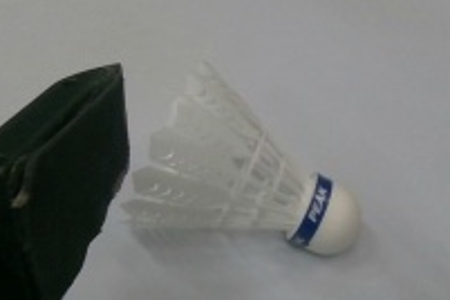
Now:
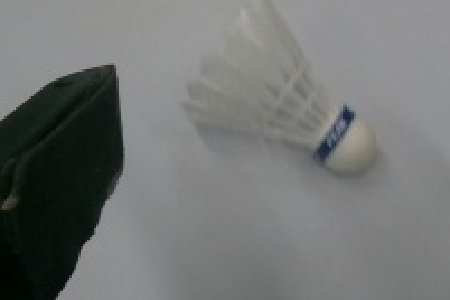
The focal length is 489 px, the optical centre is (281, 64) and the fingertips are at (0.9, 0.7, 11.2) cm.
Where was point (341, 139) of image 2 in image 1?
[325, 211]
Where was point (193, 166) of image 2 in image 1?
[143, 287]
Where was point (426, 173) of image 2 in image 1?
[414, 237]
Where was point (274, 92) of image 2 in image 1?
[239, 166]
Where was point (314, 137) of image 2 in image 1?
[293, 214]
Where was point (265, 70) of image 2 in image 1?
[225, 140]
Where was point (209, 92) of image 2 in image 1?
[161, 180]
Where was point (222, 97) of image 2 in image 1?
[178, 183]
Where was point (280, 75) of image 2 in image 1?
[243, 144]
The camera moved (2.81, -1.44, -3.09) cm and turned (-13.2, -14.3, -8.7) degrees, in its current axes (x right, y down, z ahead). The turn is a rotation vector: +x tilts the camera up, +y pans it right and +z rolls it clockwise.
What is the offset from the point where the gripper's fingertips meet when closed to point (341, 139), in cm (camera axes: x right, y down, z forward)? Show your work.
Same point in image 1: (325, 211)
Lens distortion: small
Corrected for the turn = (325, 211) rotated by (13.2, 14.3, 8.7) degrees = (434, 113)
Disparity in x = 434 − 341 = 93 px
Pixels from centre = 434 − 281 = 153 px
Depth = (focal length × move right − pixels from centre × move ahead) ÷ disparity = (489 × 2.81 − 153 × (-3.09)) ÷ 93 = (1374.09 − (-472.77)) ÷ 93 = 1846.86 ÷ 93 = 19.9 cm
Right of the camera = (x − centre x) × depth ÷ focal length = (341 − 281) × 19.9 ÷ 489 = 2.4 cm
Down from the camera = (y − centre y) × depth ÷ focal length = (139 − 64) × 19.9 ÷ 489 = 3.1 cm
From the fingertips = (right, down, depth) − fingertips = (2.4, 3.1, 19.9) − (0.9, 0.7, 11.2) = (1.5, 2.4, 8.7) cm
Would closing now pinch that exact spot? no
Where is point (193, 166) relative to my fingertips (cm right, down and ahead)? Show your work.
Same point in image 1: (143, 287)
Lens distortion: small
Corrected for the turn = (143, 287) rotated by (13.2, 14.3, 8.7) degrees = (253, 144)
Disparity in x = 253 − 193 = 60 px
Pixels from centre = 253 − 281 = -28 px
Depth = (focal length × move right − pixels from centre × move ahead) ÷ disparity = (489 × 2.81 − (-28) × (-3.09)) ÷ 60 = (1374.09 − 86.52) ÷ 60 = 1287.57 ÷ 60 = 21.5 cm
Right of the camera = (x − centre x) × depth ÷ focal length = (193 − 281) × 21.5 ÷ 489 = -3.9 cm
Down from the camera = (y − centre y) × depth ÷ focal length = (166 − 64) × 21.5 ÷ 489 = 4.5 cm
From the fingertips = (right, down, depth) − fingertips = (-3.9, 4.5, 21.5) − (0.9, 0.7, 11.2) = (-4.8, 3.8, 10.3) cm
Would closing now pinch that exact spot? no
